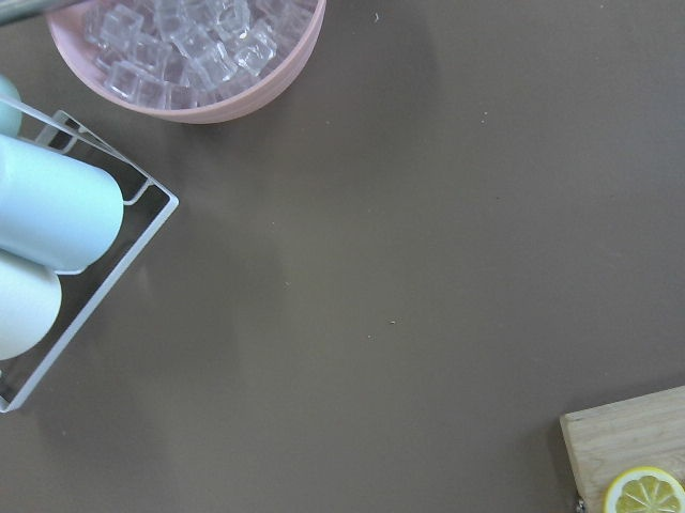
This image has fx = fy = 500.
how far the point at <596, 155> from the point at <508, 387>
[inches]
7.6
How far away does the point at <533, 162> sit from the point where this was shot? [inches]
15.5
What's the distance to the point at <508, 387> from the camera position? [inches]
15.0
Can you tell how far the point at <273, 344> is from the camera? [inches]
15.8
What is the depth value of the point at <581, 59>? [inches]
15.6
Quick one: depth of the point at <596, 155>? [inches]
15.3
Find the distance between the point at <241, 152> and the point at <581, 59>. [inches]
11.2
